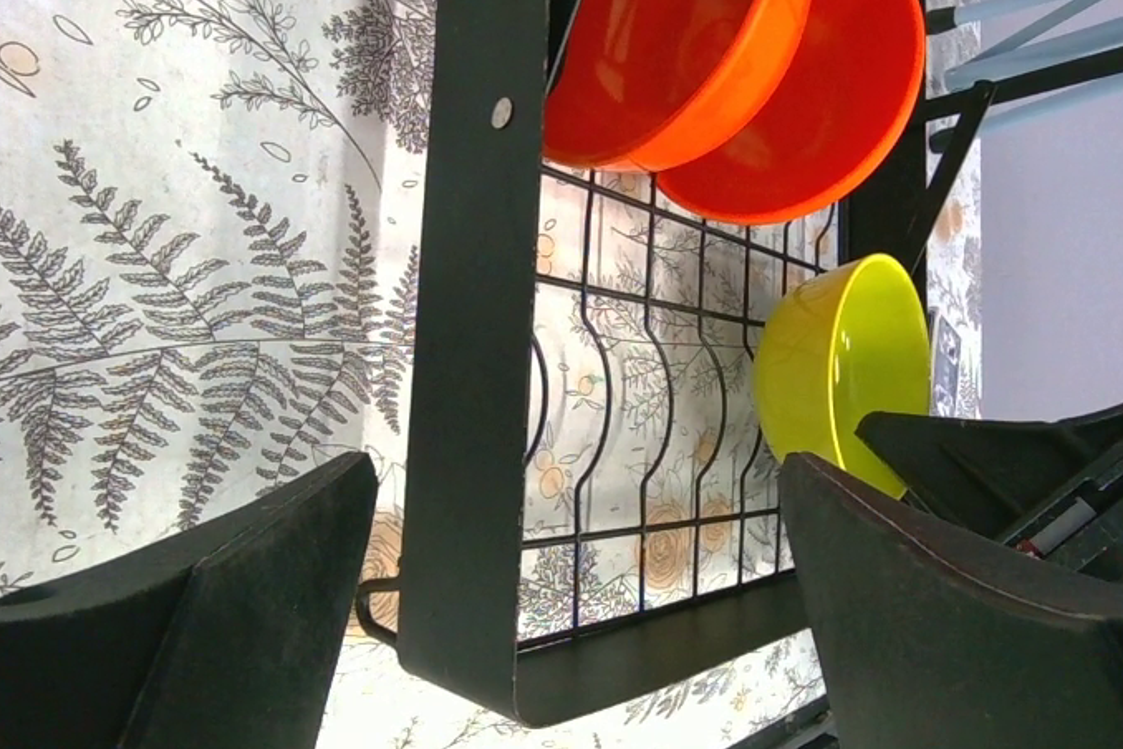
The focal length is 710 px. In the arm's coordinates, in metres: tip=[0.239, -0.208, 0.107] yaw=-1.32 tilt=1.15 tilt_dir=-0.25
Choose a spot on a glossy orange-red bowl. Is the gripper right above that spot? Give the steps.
Glossy orange-red bowl: at (688, 28)
Spot straight below the gripper: (488, 452)
Error right in the image: about 0.075 m
Error up in the image: about 0.132 m
Image right, in the arm's axes = (cos(yaw), sin(yaw)) = (cos(-1.32), sin(-1.32)) = (0.248, -0.969)
Image up, in the arm's axes = (-sin(yaw), cos(yaw)) = (0.969, 0.248)
Move = error right * image right + error up * image up = 0.075 * (0.248, -0.969) + 0.132 * (0.969, 0.248) = (0.147, -0.040) m
Target = tip + move = (0.239, -0.208) + (0.147, -0.040) = (0.386, -0.248) m
Length of the move = sqrt(0.147^2 + (-0.040)^2) = 0.152 m
Lined up (within 0.02 m)? 0.152 >= 0.02, so no
